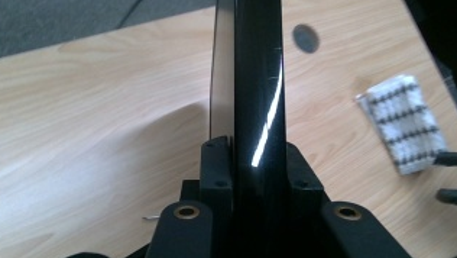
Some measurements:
Input: Estimate the camera's range to the white cloth. Roughly is fine. Don't use digits.
Output: Forty-seven centimetres.
Input: Figure out the length of the white cloth. Roughly is fine. Don't use digits.
Output: Fourteen centimetres.
